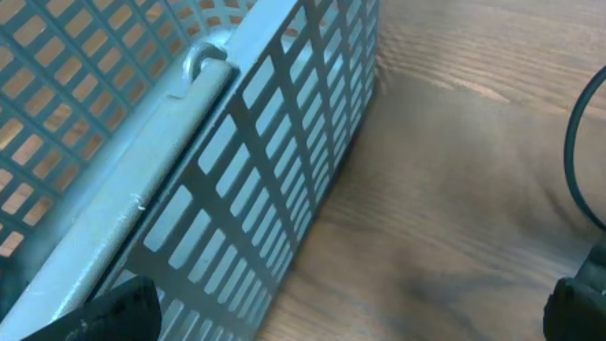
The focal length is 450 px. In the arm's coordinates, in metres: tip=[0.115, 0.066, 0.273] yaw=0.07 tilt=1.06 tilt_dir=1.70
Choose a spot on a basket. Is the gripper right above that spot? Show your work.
Basket: pixel (144, 29)
Going straight down, the gripper lands: below the image
Gap right in the image: about -0.227 m
Gap up in the image: about 0.321 m
Image right, in the arm's axes = (cos(yaw), sin(yaw)) = (cos(0.07), sin(0.07)) = (0.998, 0.070)
Image up, in the arm's axes = (-sin(yaw), cos(yaw)) = (-0.070, 0.998)
Move = gap right * image right + gap up * image up = -0.227 * (0.998, 0.070) + 0.321 * (-0.070, 0.998) = (-0.249, 0.304) m
Target = tip + move = (0.115, 0.066) + (-0.249, 0.304) = (-0.134, 0.370) m
Length of the move = sqrt((-0.249)^2 + 0.304^2) = 0.393 m
Lined up (within 0.02 m)? 0.393 >= 0.02, so no
